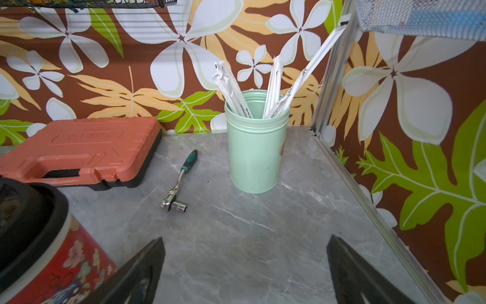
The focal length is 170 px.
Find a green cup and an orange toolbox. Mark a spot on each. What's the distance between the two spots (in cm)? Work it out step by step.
Green cup: pixel (257, 135), depth: about 25.6 cm
Orange toolbox: pixel (97, 153), depth: about 33.8 cm
Difference across the image: about 31.2 cm
Depth difference = 33.8 - 25.6 = 8.2 cm
Total distance = sqrt(difference across the image^2 + depth difference^2) = sqrt(31.2^2 + 8.2^2) = 32.3 cm
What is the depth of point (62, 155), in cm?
33.3
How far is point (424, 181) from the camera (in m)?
0.270
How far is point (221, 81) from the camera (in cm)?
26.5
